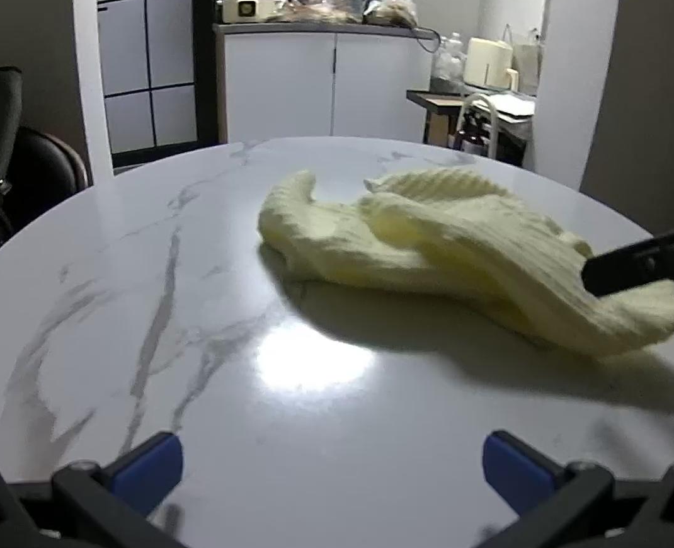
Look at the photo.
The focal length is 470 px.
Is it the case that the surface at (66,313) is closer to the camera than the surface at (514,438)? No.
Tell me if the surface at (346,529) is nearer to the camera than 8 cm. No.
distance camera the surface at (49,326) 21.9 cm.
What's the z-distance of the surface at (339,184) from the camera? 39.6 cm.
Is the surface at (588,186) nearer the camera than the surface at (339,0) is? Yes.
